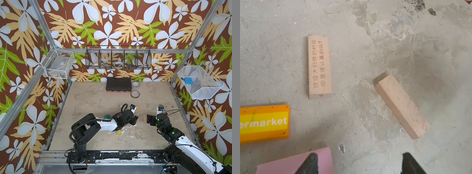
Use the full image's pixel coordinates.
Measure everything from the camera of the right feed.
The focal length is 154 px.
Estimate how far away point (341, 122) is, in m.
0.17
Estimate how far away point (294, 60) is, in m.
0.19
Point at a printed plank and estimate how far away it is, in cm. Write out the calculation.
Location: (319, 66)
Opposite edges: (318, 35), (321, 96)
Span in the image = √((321 − 318)² + (96 − 35)²) = 61 px
True span ≈ 7.5 cm
Distance from the camera = focal length × true span / span in the image = 154 × 7.5 / 61 = 18.9 cm
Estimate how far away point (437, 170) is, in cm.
17.7
